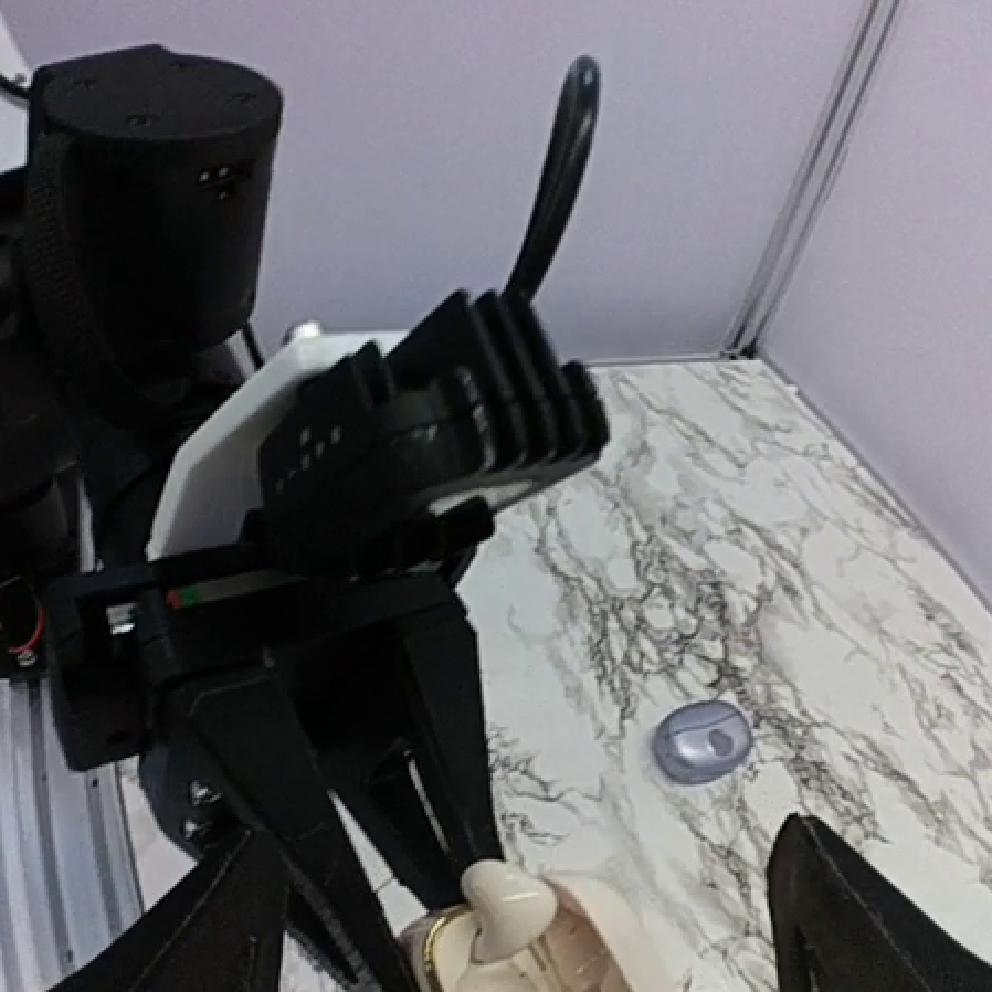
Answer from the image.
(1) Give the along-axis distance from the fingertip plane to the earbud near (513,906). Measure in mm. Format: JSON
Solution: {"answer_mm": 15}
